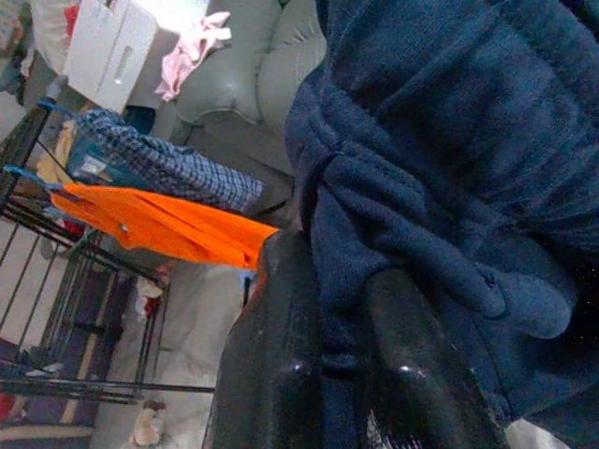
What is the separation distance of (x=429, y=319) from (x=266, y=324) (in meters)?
0.027

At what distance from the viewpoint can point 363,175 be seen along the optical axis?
0.072 m

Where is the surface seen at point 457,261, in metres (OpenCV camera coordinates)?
(0.030, 0.007, 0.072)

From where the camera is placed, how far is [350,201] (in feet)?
0.239

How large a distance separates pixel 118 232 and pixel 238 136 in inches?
15.77

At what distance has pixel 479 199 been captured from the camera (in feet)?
0.274

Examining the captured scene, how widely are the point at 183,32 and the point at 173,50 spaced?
5.8 centimetres

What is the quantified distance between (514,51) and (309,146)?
1.65 inches

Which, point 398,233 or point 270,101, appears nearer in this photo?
point 398,233

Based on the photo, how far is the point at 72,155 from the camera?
4.048ft

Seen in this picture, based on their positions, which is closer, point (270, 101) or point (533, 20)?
point (533, 20)

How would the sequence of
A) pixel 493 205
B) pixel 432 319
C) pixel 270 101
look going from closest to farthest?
pixel 432 319 < pixel 493 205 < pixel 270 101

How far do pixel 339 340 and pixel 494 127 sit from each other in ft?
0.164

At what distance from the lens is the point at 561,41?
2.65 inches

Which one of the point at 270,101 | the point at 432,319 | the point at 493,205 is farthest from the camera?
the point at 270,101

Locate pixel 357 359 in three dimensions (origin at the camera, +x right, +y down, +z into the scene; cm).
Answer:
(1.0, 2.5, 7.0)

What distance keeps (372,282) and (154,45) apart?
1.142 m

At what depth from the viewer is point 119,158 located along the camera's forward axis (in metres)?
0.811

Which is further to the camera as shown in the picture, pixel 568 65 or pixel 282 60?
pixel 282 60

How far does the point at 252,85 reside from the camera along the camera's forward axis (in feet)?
3.104

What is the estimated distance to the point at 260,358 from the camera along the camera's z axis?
0.191ft

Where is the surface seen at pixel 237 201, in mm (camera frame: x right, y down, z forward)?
(-157, -55, 916)

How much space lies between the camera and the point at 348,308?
0.071m
